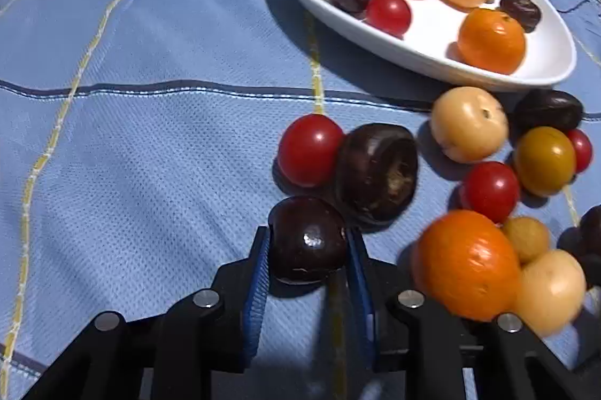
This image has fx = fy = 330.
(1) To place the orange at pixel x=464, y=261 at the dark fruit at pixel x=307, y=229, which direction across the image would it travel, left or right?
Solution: left
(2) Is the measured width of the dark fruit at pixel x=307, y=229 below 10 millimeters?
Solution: no
